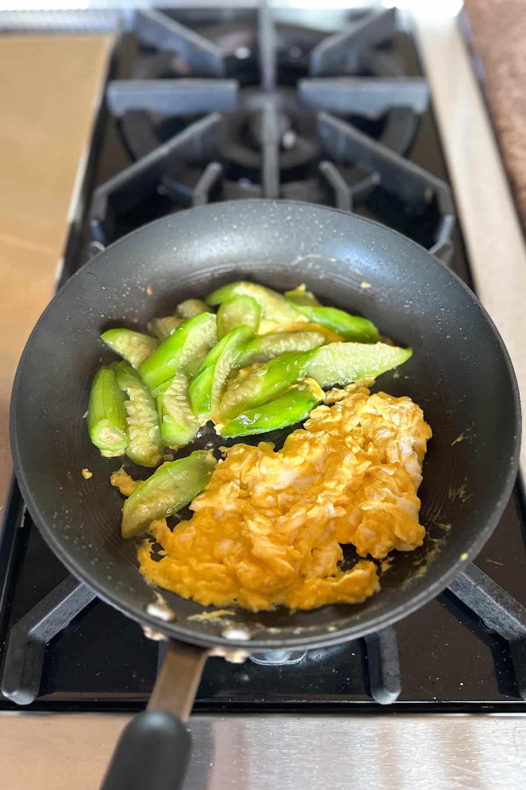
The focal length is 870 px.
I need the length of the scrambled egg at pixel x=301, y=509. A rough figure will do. 17 centimeters.
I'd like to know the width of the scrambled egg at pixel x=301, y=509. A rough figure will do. 10 centimeters.
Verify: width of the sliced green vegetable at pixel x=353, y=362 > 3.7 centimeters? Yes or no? No.
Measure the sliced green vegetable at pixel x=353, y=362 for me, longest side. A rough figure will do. 7 centimeters.
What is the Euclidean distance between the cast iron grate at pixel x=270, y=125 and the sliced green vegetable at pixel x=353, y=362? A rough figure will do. 22 centimeters.
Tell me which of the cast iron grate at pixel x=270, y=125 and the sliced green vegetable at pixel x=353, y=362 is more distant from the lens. The cast iron grate.
